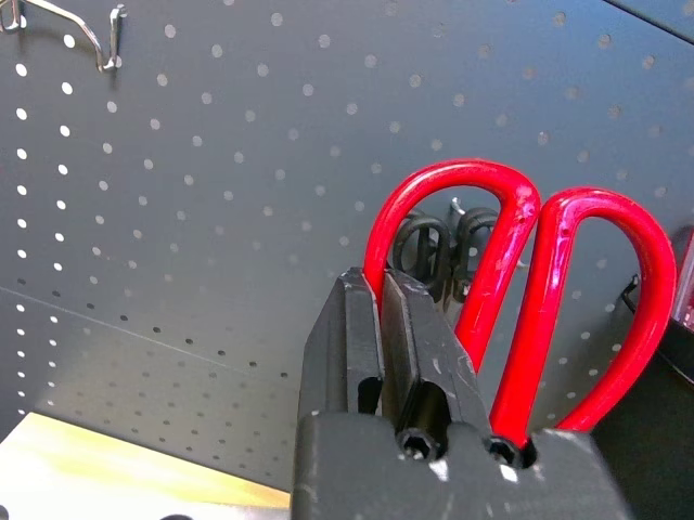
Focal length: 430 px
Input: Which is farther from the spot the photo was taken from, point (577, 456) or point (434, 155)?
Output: point (434, 155)
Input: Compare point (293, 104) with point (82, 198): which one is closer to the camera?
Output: Pretty sure it's point (293, 104).
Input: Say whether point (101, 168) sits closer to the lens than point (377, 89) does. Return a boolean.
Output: False
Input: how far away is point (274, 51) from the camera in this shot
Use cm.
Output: 20.3 centimetres or so.
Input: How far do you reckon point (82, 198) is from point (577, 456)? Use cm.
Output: About 27.4 centimetres apart.
